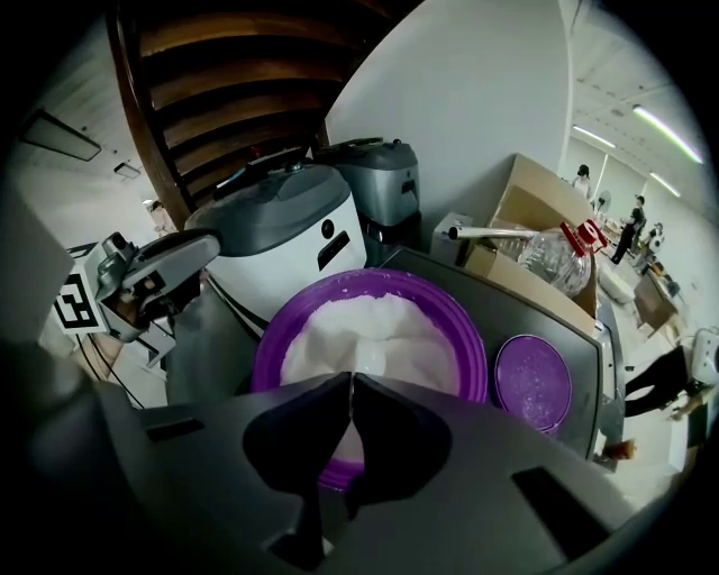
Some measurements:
Input: please estimate depth for the purple tub at (x=471, y=344)
a) 10.7 centimetres b) 5.0 centimetres
Output: a
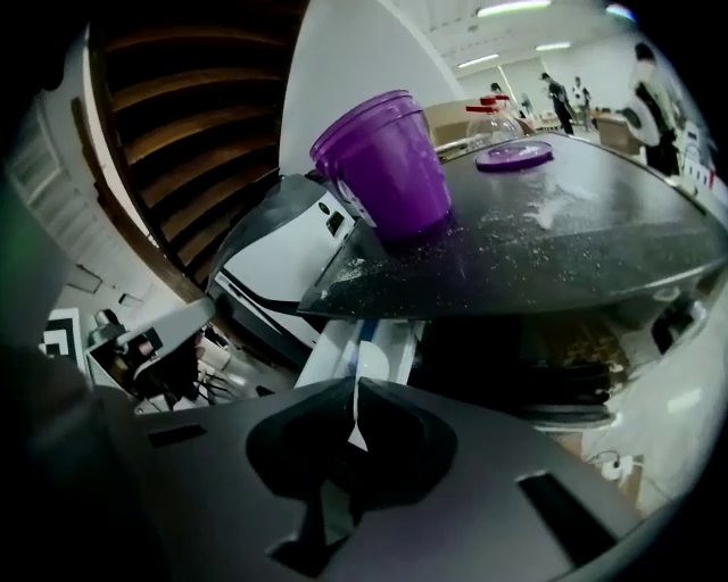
Input: please estimate depth for the purple tub at (x=385, y=165)
a) 3.9 centimetres b) 16.2 centimetres c) 10.1 centimetres d) 6.3 centimetres
Output: b
